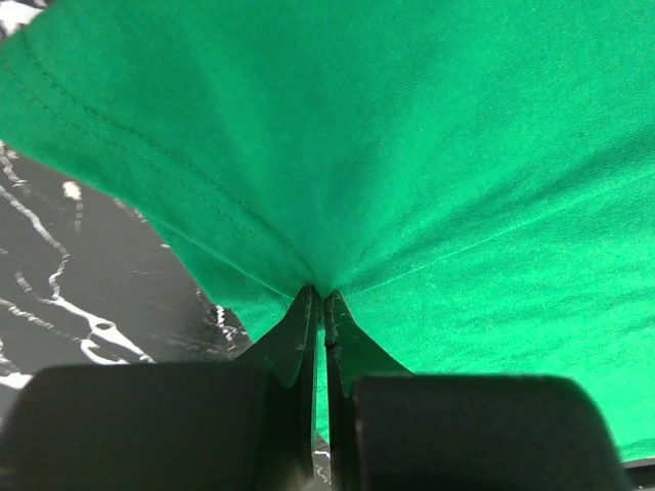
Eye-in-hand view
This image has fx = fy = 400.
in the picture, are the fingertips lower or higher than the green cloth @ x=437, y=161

The fingertips are lower in the picture.

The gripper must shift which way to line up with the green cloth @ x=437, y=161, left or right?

The answer is right.

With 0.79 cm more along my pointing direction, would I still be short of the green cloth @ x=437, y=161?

yes

